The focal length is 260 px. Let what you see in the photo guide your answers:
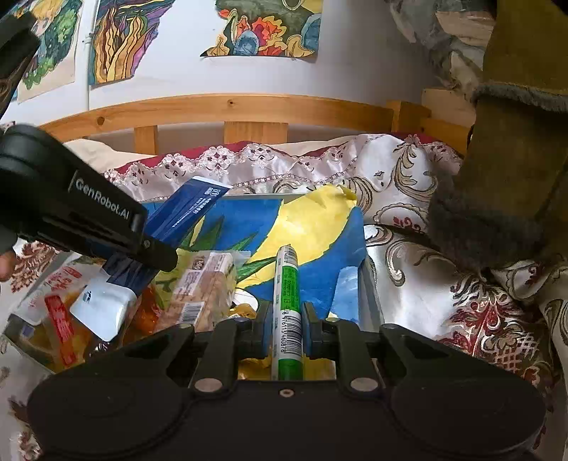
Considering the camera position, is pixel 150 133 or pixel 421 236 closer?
pixel 421 236

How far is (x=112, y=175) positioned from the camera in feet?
1.276

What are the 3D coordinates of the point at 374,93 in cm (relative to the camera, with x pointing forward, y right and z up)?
(48.9, 19.0, 29.3)

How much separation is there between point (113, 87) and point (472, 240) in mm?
676

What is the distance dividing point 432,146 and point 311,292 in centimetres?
25.6

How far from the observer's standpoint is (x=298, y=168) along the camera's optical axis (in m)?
0.391

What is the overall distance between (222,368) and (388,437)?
1.74 inches

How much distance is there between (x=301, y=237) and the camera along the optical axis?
277 millimetres

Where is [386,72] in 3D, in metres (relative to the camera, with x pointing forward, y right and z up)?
(0.465, 0.216, 0.342)

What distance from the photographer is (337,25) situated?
420 millimetres

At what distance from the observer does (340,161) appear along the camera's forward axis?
1.292 feet

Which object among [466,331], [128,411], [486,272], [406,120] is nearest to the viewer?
[128,411]

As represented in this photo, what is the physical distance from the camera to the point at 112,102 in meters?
0.455

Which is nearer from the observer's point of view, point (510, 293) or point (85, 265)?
point (510, 293)

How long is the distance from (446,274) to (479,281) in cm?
3.3

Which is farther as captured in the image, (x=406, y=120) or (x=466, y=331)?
(x=406, y=120)

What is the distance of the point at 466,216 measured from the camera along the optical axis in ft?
0.486

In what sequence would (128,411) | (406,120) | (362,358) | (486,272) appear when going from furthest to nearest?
(406,120) → (486,272) → (362,358) → (128,411)

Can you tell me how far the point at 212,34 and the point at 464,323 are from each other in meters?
0.605

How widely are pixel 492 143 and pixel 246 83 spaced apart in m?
0.474

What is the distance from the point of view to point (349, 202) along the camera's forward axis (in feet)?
0.887

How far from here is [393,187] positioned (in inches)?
10.87

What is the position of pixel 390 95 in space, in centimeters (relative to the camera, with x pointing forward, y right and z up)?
(48.9, 22.8, 29.4)
